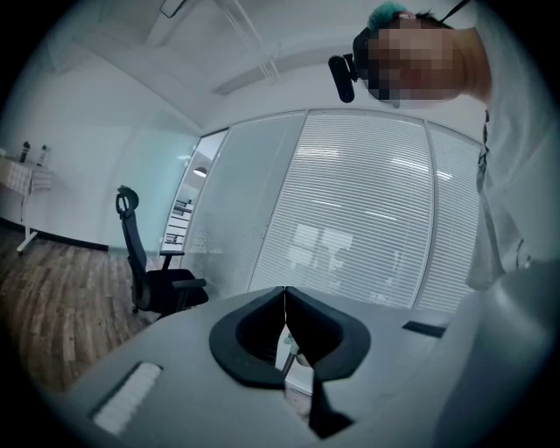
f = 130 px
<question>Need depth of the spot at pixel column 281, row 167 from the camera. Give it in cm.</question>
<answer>Roughly 108.7 centimeters from the viewpoint.</answer>
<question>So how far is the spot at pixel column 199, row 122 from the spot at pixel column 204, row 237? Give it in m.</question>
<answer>About 2.314 meters.</answer>
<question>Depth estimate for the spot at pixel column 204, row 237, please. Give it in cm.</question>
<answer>The camera is 133.7 centimeters from the spot at pixel column 204, row 237.</answer>
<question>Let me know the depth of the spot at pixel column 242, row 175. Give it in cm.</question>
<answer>Somewhere near 126.6 centimeters.</answer>
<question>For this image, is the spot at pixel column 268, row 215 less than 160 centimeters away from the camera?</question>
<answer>Yes</answer>
